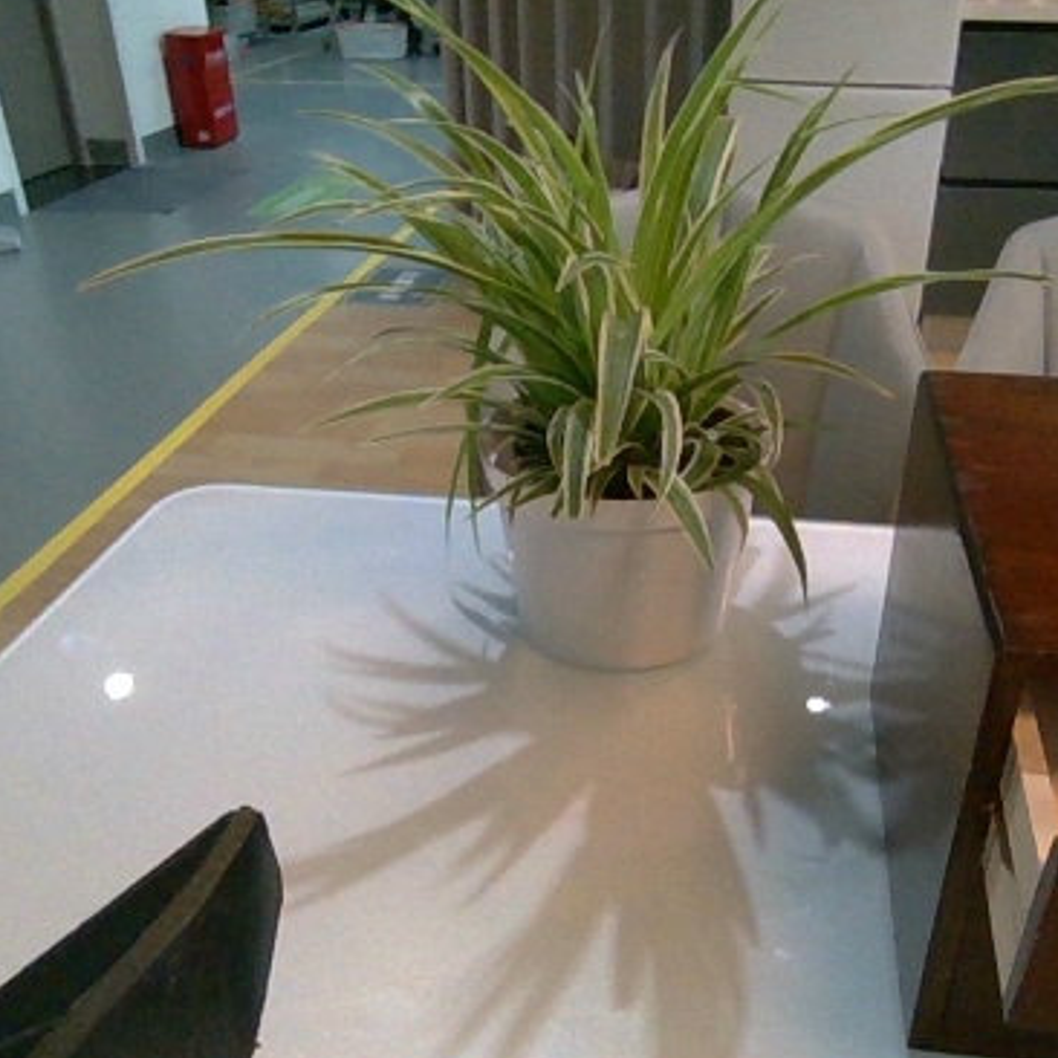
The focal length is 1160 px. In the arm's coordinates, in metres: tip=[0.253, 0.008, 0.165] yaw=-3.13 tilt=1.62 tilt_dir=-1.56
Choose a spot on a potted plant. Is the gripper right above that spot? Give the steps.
Potted plant: at (622, 377)
Where the gripper would land: below the image
Gap right in the image: about -0.006 m
Gap up in the image: about 0.414 m
Image right, in the arm's axes = (cos(yaw), sin(yaw)) = (cos(-3.13), sin(-3.13)) = (-1.000, -0.012)
Image up, in the arm's axes = (-sin(yaw), cos(yaw)) = (0.012, -1.000)
Move = gap right * image right + gap up * image up = -0.006 * (-1.000, -0.012) + 0.414 * (0.012, -1.000) = (0.011, -0.414) m
Target = tip + move = (0.253, 0.008) + (0.011, -0.414) = (0.264, -0.406) m
Length of the move = sqrt(0.011^2 + (-0.414)^2) = 0.414 m
Lined up (within 0.02 m)? 0.414 >= 0.02, so no
